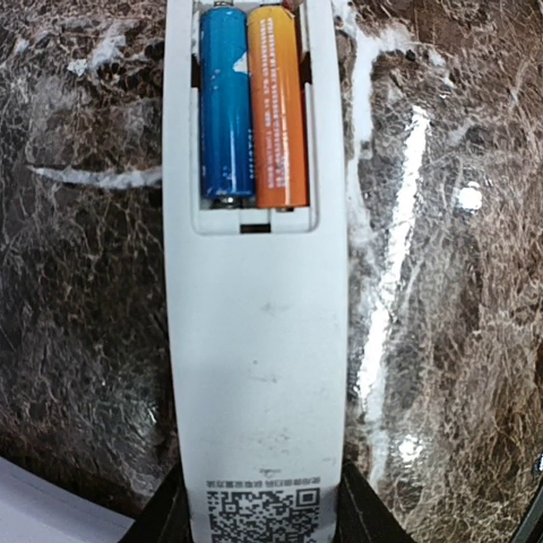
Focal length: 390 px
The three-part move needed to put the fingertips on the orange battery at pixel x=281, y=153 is 0.00 m right, 0.08 m up and 0.01 m forward.
